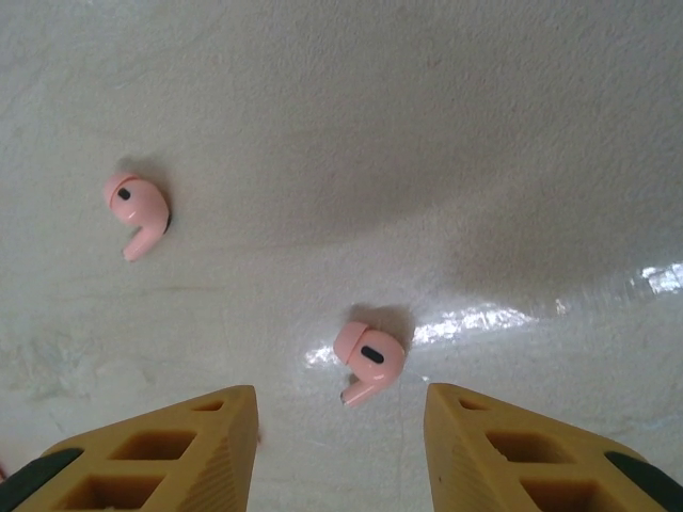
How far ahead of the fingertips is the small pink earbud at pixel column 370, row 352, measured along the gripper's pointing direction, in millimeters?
25 mm
